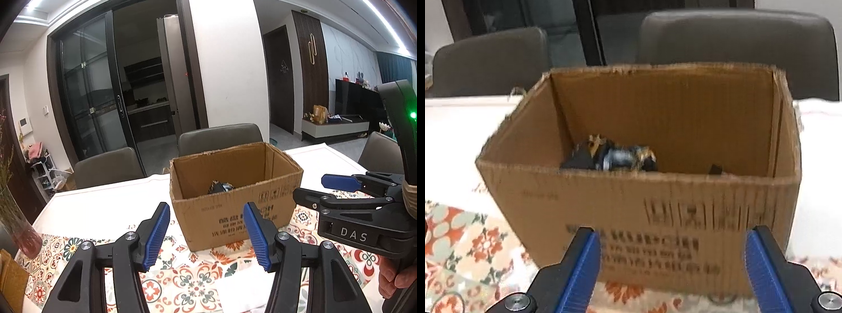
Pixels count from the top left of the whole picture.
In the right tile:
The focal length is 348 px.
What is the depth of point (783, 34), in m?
0.558
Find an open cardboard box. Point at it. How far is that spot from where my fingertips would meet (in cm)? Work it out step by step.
Where the fingertips would meet: pixel (675, 239), depth ≈ 12.9 cm
Open cardboard box: pixel (667, 205), depth ≈ 21.0 cm
Ahead = object depth − fingertip depth = 21.0 − 12.9 = 8.1 cm
Right of the fingertips ≈ -0.4 cm
Down from the fingertips ≈ 0.2 cm
Total distance = √(ahead² + right² + down²) = √(8.1² + (-0.4)² + 0.2²) = 8.1 cm
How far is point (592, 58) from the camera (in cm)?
160.5
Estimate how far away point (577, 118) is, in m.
0.363
